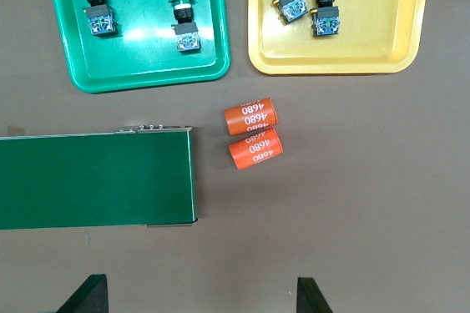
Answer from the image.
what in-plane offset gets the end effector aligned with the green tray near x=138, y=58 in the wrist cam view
In the plane perpendicular to the gripper's axis, the tool must move to align with the green tray near x=138, y=58 by 0.129 meters left and 0.194 meters up.

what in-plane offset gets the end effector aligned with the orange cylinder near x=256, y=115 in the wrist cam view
In the plane perpendicular to the gripper's axis, the tool must move to align with the orange cylinder near x=256, y=115 by 0.062 meters right and 0.101 meters up.

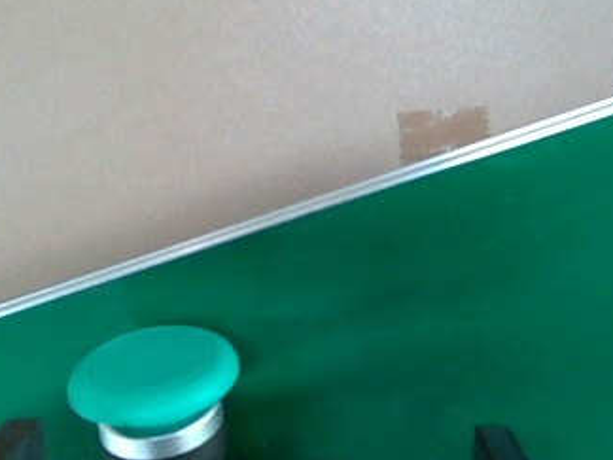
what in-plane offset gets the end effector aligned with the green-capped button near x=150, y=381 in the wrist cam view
In the plane perpendicular to the gripper's axis, the tool must move to align with the green-capped button near x=150, y=381 by 0.026 meters left and 0.014 meters up.

